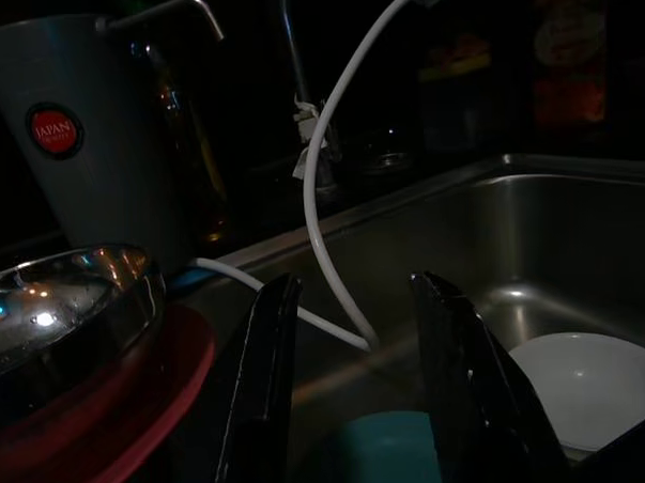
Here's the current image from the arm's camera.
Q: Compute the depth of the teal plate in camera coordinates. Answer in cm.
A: 43.1
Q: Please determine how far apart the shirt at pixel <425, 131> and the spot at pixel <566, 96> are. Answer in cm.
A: no shirt in view
